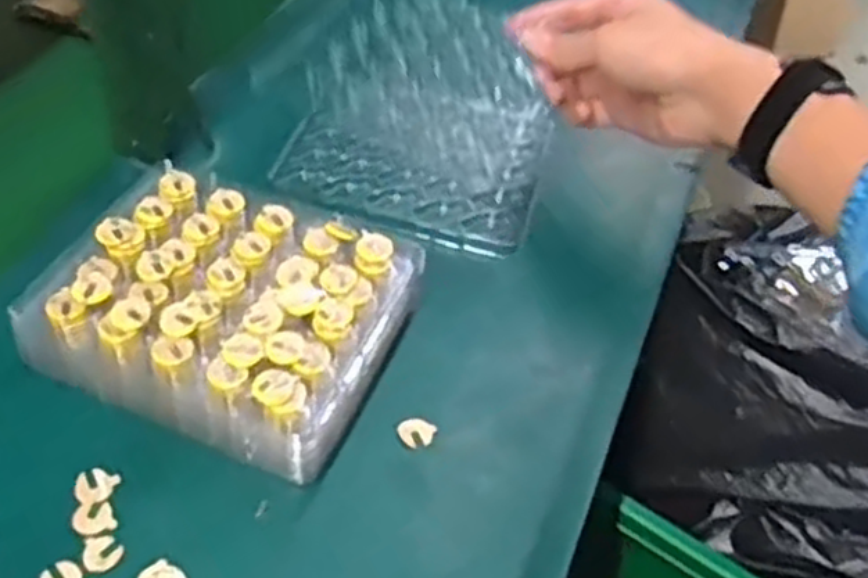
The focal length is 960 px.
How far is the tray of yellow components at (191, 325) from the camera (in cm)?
51.9
